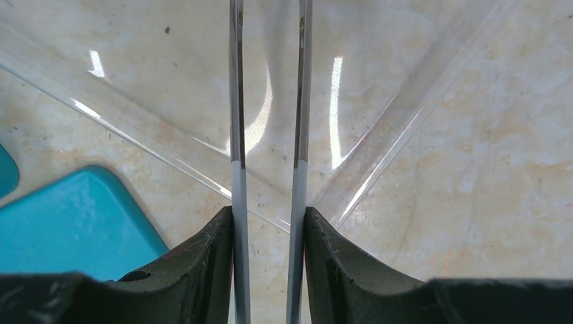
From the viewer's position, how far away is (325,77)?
215 millimetres

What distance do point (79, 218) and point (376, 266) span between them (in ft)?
0.799

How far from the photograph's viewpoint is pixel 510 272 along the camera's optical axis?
257 mm

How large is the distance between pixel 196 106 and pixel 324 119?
9.0 centimetres

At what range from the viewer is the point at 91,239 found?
0.245m

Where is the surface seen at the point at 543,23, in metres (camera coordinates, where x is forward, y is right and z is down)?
(0.203, 0.160, -0.086)

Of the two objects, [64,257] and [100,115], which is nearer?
[100,115]

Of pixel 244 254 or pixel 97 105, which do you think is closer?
pixel 244 254

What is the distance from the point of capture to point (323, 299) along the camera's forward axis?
83mm

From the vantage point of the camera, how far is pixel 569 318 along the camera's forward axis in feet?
0.104

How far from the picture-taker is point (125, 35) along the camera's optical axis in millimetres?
209

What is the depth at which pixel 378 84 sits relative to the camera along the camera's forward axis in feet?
0.707

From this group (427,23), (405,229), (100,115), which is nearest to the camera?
(427,23)

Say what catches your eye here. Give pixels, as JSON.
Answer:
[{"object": "clear plastic tray", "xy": [151, 78]}]

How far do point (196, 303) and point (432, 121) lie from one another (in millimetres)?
205

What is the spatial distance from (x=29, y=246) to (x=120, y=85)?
15.6cm

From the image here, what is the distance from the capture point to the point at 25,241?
0.248 metres

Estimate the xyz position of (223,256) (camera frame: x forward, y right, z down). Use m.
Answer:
(0.101, -0.020, 0.030)
